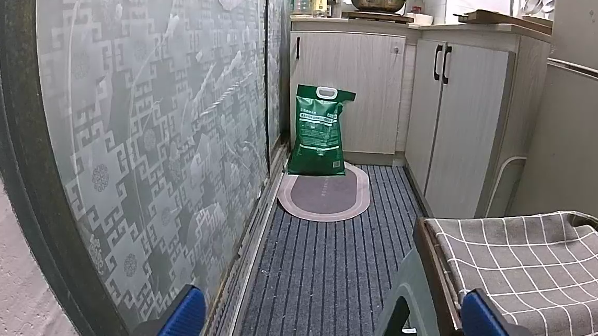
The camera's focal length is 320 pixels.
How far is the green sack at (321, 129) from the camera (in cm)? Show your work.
Actual size: about 42.1 cm
Opposite edges: (316, 174), (326, 87)
Apparent size = sqrt((326 - 316)^2 + (174 - 87)^2) = 88 px
Distance = focal length * actual size / apparent size = 320 * 42.1 / 88 = 153.1 cm
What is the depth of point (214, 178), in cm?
62.6
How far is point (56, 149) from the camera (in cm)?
20.1
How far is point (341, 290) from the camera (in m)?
0.893
